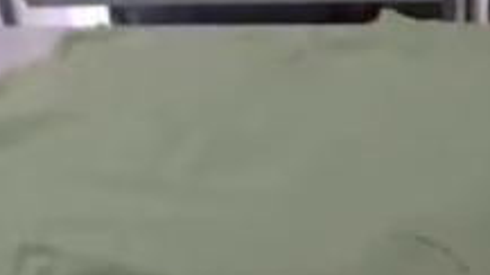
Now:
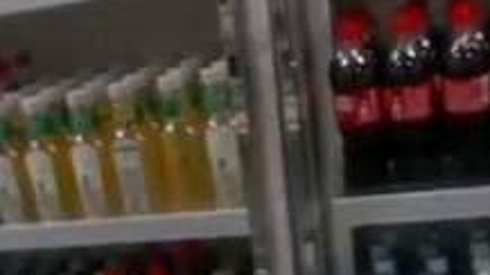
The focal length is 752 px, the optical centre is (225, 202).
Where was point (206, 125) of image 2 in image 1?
out of view
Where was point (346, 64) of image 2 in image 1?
out of view
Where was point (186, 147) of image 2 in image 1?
out of view
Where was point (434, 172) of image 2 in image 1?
out of view
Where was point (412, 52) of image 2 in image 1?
out of view
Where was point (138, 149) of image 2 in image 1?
out of view
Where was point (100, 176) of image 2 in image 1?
out of view
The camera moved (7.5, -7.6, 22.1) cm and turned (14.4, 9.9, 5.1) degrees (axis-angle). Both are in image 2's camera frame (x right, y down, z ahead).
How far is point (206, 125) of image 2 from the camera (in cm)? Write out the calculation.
In image 1: out of view, so can't triangulate
Depth by eye: about 107.0 cm
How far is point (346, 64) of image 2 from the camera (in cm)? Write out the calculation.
In image 1: out of view, so can't triangulate
Depth by eye: about 98.3 cm
